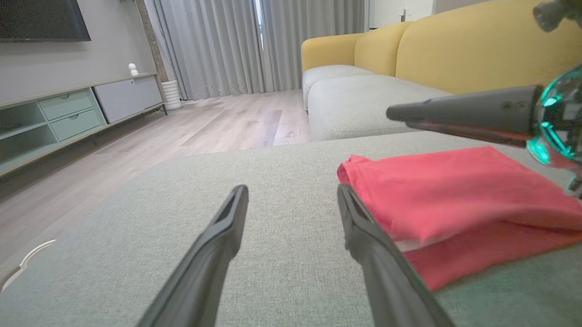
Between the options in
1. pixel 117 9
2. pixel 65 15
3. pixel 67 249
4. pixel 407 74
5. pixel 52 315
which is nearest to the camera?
pixel 52 315

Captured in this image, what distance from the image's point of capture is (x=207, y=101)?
343.8 centimetres

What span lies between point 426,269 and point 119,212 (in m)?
0.391

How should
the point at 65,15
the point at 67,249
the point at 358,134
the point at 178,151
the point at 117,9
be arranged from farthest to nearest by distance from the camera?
the point at 117,9
the point at 65,15
the point at 178,151
the point at 358,134
the point at 67,249

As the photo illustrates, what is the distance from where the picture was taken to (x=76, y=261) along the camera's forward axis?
24.1cm

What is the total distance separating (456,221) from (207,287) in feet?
0.632

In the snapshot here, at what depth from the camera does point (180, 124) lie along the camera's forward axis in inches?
91.32

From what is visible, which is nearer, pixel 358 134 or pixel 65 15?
pixel 358 134

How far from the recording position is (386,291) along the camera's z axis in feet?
0.193

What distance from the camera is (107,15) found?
7.964 feet

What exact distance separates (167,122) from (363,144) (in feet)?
8.502

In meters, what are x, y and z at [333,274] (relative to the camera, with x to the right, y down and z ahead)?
(0.037, 0.097, 0.191)

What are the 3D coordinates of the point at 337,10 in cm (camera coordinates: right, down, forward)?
(65.3, -215.4, 321.6)

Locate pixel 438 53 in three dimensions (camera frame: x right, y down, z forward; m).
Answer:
(0.689, -0.515, 1.044)

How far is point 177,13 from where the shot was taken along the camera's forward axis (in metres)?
3.305

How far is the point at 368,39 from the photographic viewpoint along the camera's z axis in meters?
2.103

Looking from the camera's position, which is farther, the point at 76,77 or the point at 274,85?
the point at 274,85

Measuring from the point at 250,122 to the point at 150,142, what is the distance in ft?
2.844

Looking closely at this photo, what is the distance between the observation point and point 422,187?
0.214m

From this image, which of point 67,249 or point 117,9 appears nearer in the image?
point 67,249

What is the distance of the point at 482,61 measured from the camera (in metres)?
0.776

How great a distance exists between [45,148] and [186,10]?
281.9 centimetres

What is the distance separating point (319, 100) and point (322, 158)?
0.741 metres
